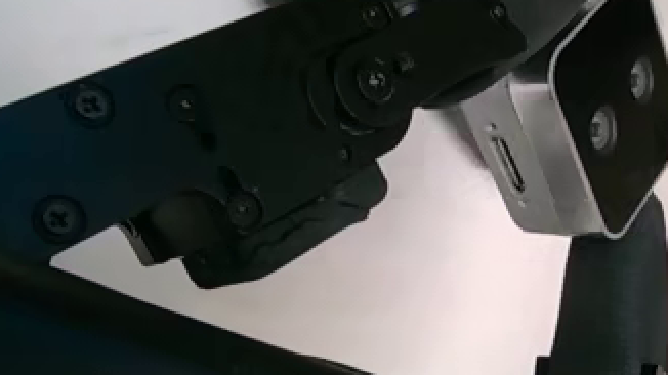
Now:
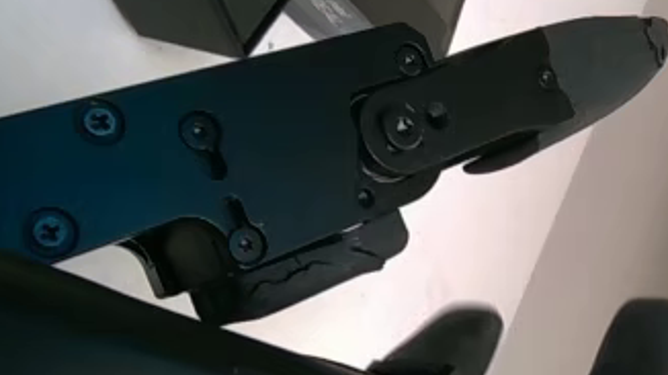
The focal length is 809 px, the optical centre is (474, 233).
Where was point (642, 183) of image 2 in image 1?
out of view
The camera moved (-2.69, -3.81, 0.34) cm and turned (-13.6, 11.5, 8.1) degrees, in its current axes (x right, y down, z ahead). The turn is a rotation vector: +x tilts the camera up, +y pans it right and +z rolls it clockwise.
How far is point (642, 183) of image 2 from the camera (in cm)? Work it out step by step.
Match in image 1: out of view, so can't triangulate
Estimated depth ≈ 73.8 cm
